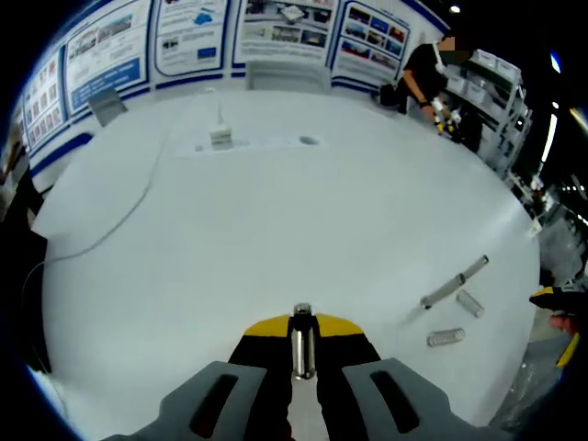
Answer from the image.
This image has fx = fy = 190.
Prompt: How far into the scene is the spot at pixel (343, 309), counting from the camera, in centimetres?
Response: 15.8 centimetres from the camera.

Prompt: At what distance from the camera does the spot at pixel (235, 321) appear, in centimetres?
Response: 13.7 centimetres, roughly.

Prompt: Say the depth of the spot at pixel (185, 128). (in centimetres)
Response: Looks like 35.9 centimetres.

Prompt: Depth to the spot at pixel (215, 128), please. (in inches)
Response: Depth: 10.8 inches.

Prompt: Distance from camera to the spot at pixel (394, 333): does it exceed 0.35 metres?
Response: no

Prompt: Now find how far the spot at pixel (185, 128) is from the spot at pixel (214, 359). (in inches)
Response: The distance is about 17.9 inches.

